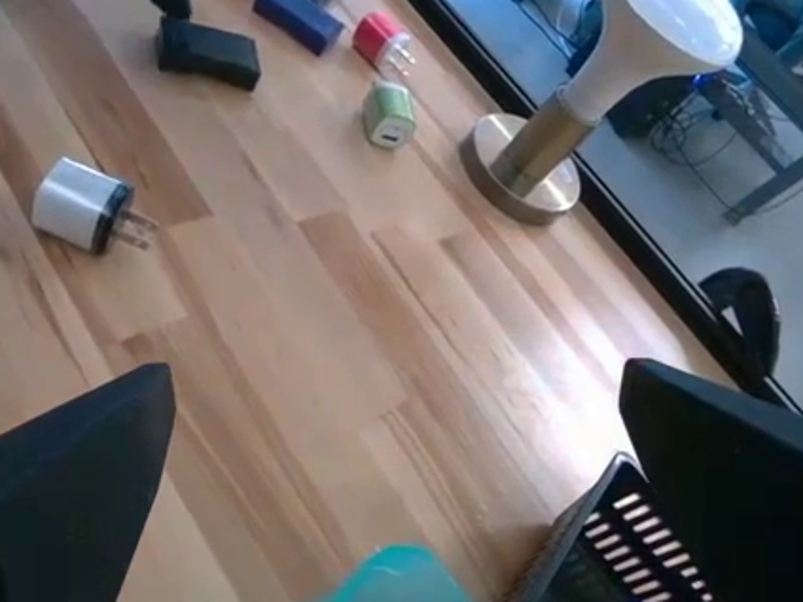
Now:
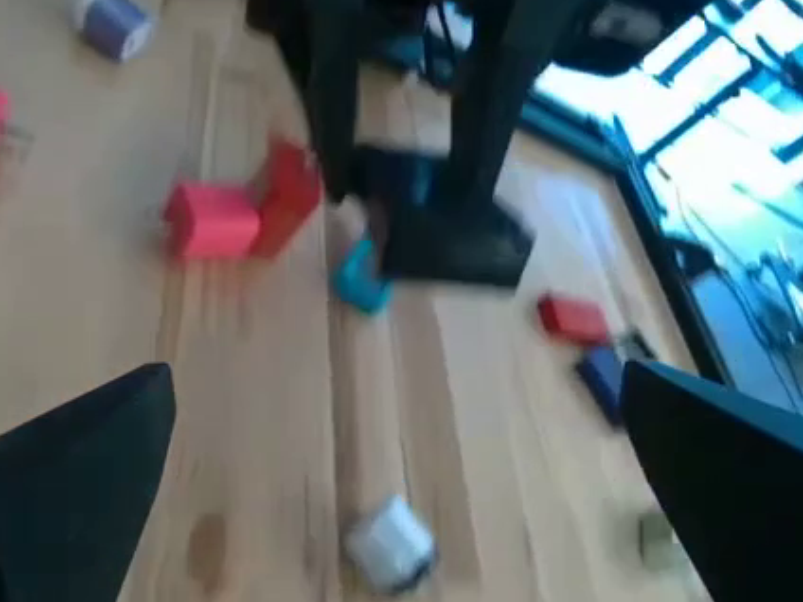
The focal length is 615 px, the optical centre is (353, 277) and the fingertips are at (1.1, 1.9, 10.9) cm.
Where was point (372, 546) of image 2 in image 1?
[45, 201]
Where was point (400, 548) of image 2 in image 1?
[79, 189]
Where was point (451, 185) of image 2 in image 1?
out of view
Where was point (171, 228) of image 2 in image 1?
out of view
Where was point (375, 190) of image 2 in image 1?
out of view
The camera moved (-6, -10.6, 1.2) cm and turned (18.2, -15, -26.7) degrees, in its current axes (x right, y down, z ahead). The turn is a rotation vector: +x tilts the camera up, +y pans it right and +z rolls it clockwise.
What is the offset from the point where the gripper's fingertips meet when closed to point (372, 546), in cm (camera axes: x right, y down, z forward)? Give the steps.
Same point in image 1: (45, 201)
Lens distortion: small
With the camera's turn undone = (45, 201) rotated by (-18.2, 15, 26.7) degrees = (242, 307)
Shift in y = 307 - 546 = -239 px
Pixels from centre = 307 - 277 = 30 px
Depth = (focal length · move down - pixels from centre · move ahead) / shift = (615 · (-10.6) - 30 · 1.2) / (-239) = (-6519 - 36) / (-239) = -6555 / (-239) = 27.4 cm
Right of the camera = (x - centre x) · depth / focal length = (372 - 353) · 27.4 / 615 = 0.8 cm
Down from the camera = (y - centre y) · depth / focal length = (546 - 277) · 27.4 / 615 = 12.0 cm
Offset = (right, down, depth) - fingertips = (0.8, 12.0, 27.4) - (1.1, 1.9, 10.9) = (-0.3, 10.1, 16.5) cm
Is that point where the fingertips would close? no
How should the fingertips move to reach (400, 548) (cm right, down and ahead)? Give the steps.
Same point in image 1: (79, 189)
Lens distortion: small
With the camera's turn undone = (79, 189) rotated by (-18.2, 15, 26.7) degrees = (273, 310)
Shift in y = 310 - 548 = -238 px
Pixels from centre = 310 - 277 = 33 px
Depth = (focal length · move down - pixels from centre · move ahead) / shift = (615 · (-10.6) - 33 · 1.2) / (-238) = (-6519 - 39.6) / (-238) = -6558.6 / (-238) = 27.6 cm
Right of the camera = (x - centre x) · depth / focal length = (400 - 353) · 27.6 / 615 = 2.1 cm
Down from the camera = (y - centre y) · depth / focal length = (548 - 277) · 27.6 / 615 = 12.2 cm
Offset = (right, down, depth) - fingertips = (2.1, 12.2, 27.6) - (1.1, 1.9, 10.9) = (1.0, 10.3, 16.7) cm
Is that point where the fingertips would close? no
